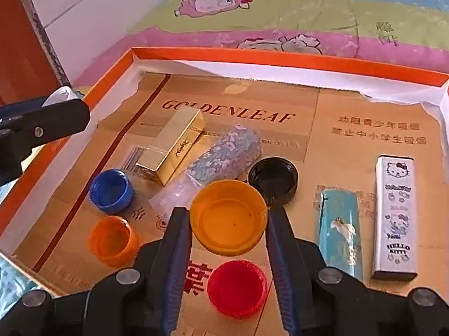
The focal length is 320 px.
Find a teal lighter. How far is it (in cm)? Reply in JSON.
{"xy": [341, 249], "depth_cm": 15.1}
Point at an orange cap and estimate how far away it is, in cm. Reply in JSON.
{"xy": [111, 240], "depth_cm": 18.5}
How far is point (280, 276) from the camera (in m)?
0.09
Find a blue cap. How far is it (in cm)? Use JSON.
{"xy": [111, 191], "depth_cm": 20.7}
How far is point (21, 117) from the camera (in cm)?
12.2
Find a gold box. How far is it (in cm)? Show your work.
Location: (171, 144)
Opposite edges: (159, 133), (187, 153)
Apparent size = sqrt((187 - 159)^2 + (153 - 133)^2) = 34 px
Actual size ≈ 2.4 cm
Depth = focal length * actual size / apparent size = 320 * 2.4 / 34 = 22.6 cm
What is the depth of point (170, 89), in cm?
29.6
